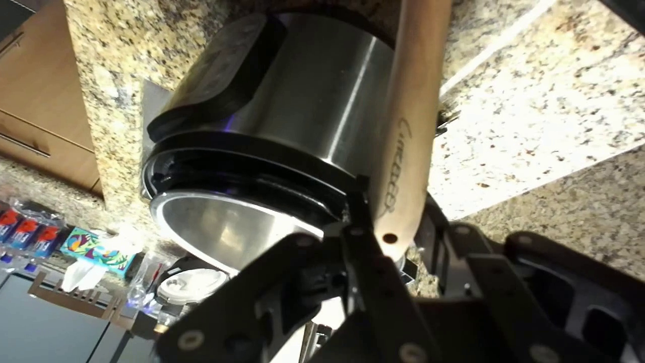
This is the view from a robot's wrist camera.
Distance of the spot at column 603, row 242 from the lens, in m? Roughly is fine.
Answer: 0.36 m
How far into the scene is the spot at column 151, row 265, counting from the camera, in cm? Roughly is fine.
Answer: 130 cm
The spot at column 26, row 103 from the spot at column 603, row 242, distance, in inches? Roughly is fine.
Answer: 57 in
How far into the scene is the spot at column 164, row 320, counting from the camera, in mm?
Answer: 1337 mm
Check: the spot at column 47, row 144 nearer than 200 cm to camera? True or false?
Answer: true
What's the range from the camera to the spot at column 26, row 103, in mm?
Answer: 1124 mm
